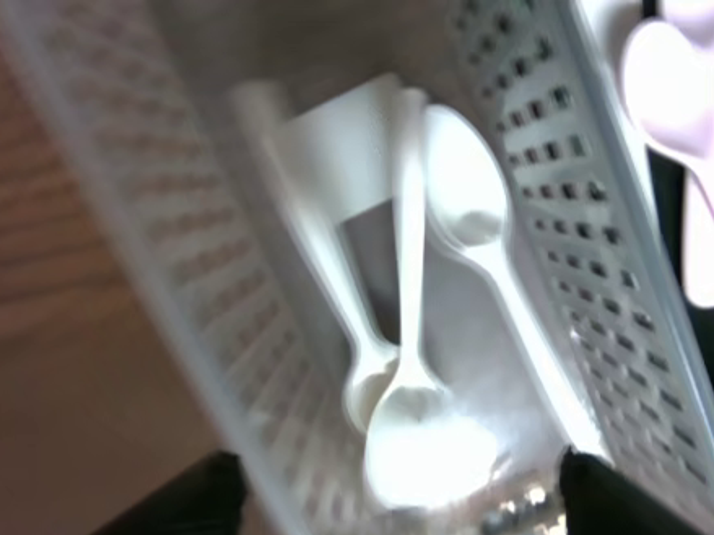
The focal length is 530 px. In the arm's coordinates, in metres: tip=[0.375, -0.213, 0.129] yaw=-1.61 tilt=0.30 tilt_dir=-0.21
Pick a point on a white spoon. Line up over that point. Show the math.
White spoon: at (669, 90)
Where the gripper would land: (376, 320)
Gap right in the image: about 0.109 m
Gap up in the image: about 0.094 m
Image right, in the arm's axes = (cos(yaw), sin(yaw)) = (cos(-1.61), sin(-1.61)) = (-0.039, -0.999)
Image up, in the arm's axes = (-sin(yaw), cos(yaw)) = (0.999, -0.039)
Move = gap right * image right + gap up * image up = 0.109 * (-0.039, -0.999) + 0.094 * (0.999, -0.039) = (0.090, -0.113) m
Goal = tip + move = (0.375, -0.213) + (0.090, -0.113) = (0.465, -0.326) m
Distance to move = sqrt(0.090^2 + (-0.113)^2) = 0.144 m
Lined up before the move (within 0.02 m)? 0.144 >= 0.02, so no
